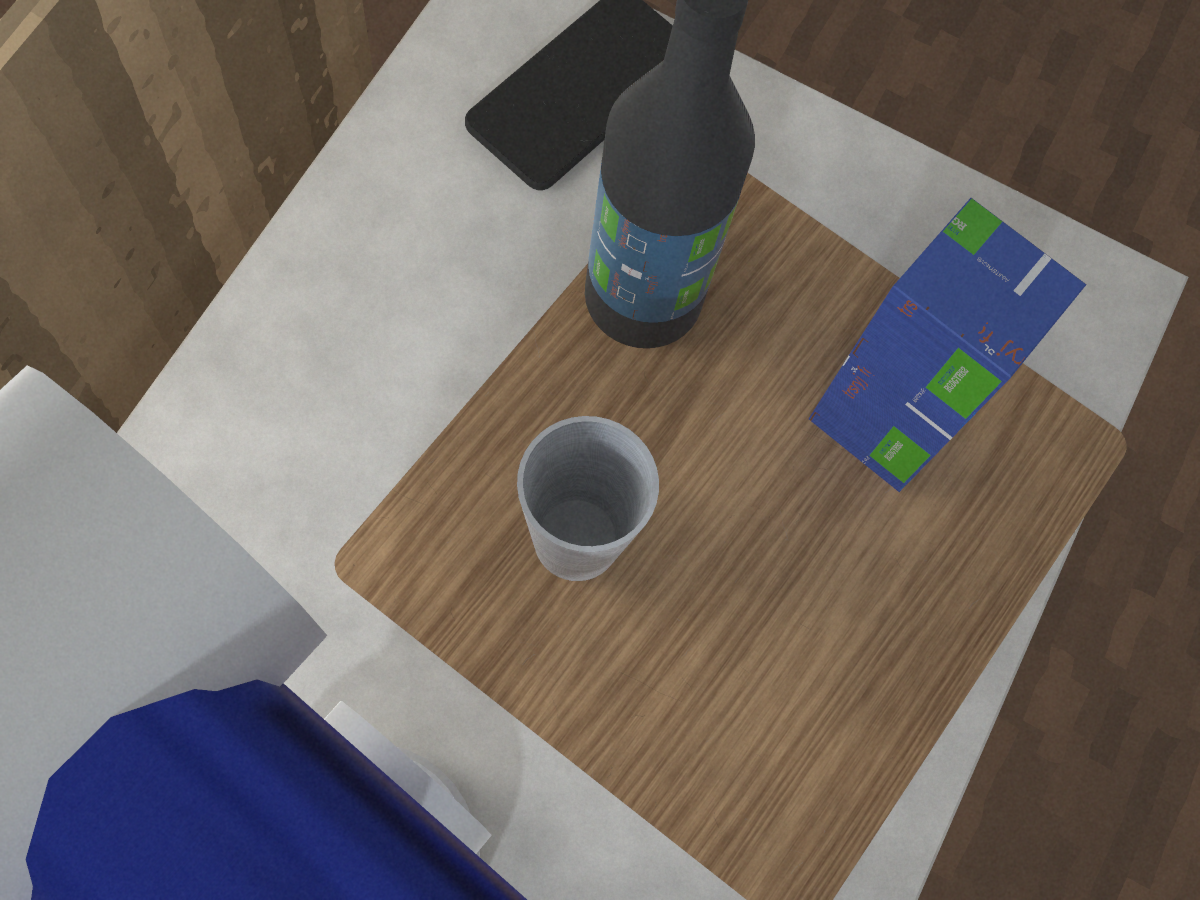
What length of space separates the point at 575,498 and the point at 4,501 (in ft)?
1.770

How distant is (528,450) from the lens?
69.1cm

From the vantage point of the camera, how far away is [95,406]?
1.045 metres

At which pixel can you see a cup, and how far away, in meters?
[586, 494], 0.788 meters

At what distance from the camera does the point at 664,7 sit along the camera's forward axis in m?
1.701

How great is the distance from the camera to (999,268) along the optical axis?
2.152 feet

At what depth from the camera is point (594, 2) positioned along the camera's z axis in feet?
3.011

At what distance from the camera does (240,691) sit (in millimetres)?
286

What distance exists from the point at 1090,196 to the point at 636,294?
108.9 cm

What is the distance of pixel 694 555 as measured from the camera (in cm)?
79.6

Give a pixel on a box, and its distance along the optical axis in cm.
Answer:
(943, 343), 65.6 cm

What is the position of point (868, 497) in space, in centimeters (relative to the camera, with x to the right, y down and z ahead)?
(16.5, 2.9, 81.6)

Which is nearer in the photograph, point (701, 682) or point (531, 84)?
point (701, 682)

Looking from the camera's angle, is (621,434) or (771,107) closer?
(621,434)

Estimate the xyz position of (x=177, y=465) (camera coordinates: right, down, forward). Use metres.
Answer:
(-0.252, 0.009, 0.792)

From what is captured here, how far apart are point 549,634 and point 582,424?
143 millimetres

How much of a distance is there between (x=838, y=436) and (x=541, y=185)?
0.250 m

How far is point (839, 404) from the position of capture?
0.784m

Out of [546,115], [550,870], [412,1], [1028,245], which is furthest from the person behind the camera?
[412,1]
